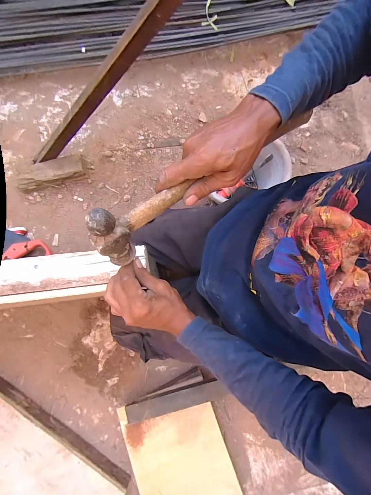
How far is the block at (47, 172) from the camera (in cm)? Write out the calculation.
Edges: (16, 182), (86, 164)
Actual size: about 25.0 cm
Size in pixels = sqrt((86 - 16)^2 + (182 - 164)^2) = 72 px
Focal length: about 240 px
Depth = focal length * actual size / size in pixels = 240 * 25.0 / 72 = 83.3 cm
